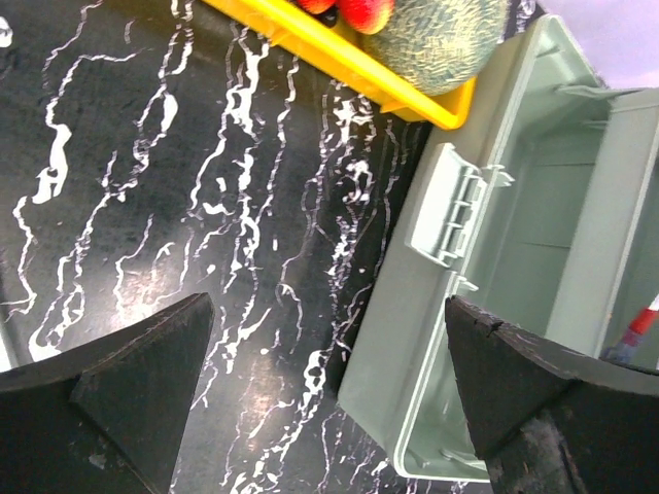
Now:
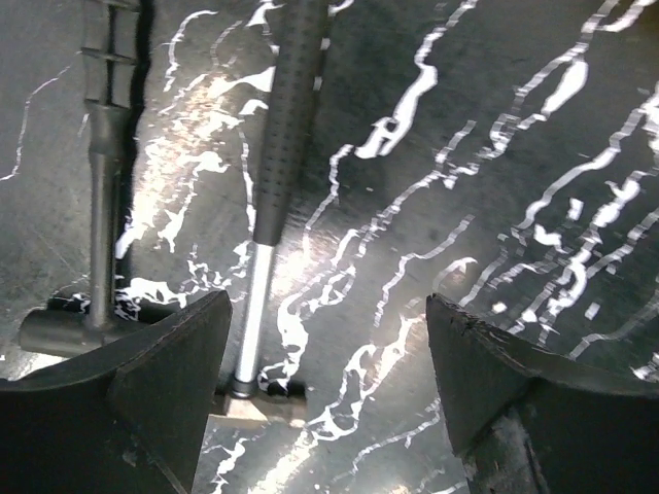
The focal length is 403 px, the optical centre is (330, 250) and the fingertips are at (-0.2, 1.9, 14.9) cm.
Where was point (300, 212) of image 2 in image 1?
[7, 261]
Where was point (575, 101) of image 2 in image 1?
[178, 119]
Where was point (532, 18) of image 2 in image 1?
[119, 77]
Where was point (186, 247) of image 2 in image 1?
out of view
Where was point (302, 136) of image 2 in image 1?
out of view
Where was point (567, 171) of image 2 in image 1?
[203, 162]
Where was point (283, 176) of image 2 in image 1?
out of view
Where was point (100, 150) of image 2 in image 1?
out of view
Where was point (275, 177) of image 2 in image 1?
out of view
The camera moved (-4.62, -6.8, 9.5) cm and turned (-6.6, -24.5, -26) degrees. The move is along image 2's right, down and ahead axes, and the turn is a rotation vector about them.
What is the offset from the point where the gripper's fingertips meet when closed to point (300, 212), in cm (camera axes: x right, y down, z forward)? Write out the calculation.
Match in image 1: (7, 261)
Lens distortion: small
Without the rotation = (7, 261) rotated by (6.6, 24.5, 26) degrees = (251, 134)
Parallax in y = 134 - 212 = -78 px
Pixels from centre = 134 - 250 = -116 px
Depth = (focal length * move down - pixels from centre * move ahead) / parallax = (403 * (-6.8) - (-116) * 9.5) / (-78) = (-2740.4 - (-1102)) / (-78) = -1638.4 / (-78) = 21.0 cm
Right of the camera = (x - centre x) * depth / focal length = (300 - 330) * 21.0 / 403 = -1.6 cm
Down from the camera = (y - centre y) * depth / focal length = (212 - 250) * 21.0 / 403 = -2.0 cm
Offset = (right, down, depth) - fingertips = (-1.6, -2.0, 21.0) - (-0.2, 1.9, 14.9) = (-1.4, -3.9, 6.1) cm
Between the fingers? no
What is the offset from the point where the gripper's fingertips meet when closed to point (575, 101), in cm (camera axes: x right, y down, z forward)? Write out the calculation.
Match in image 1: (178, 119)
Lens distortion: small
Without the rotation = (178, 119) rotated by (6.6, 24.5, 26) degrees = (432, 56)
Parallax in x = 432 - 575 = -143 px
Pixels from centre = 432 - 330 = 102 px
Depth = (focal length * move right - pixels from centre * move ahead) / parallax = (403 * (-4.62) - 102 * 9.5) / (-143) = (-1861.86 - 969) / (-143) = -2830.86 / (-143) = 19.8 cm
Right of the camera ~ 12.2 cm
Down from the camera ~ -7.5 cm
Offset = (right, down, depth) - fingertips = (12.2, -7.5, 19.8) - (-0.2, 1.9, 14.9) = (12.4, -9.4, 4.9) cm
Between the fingers? no
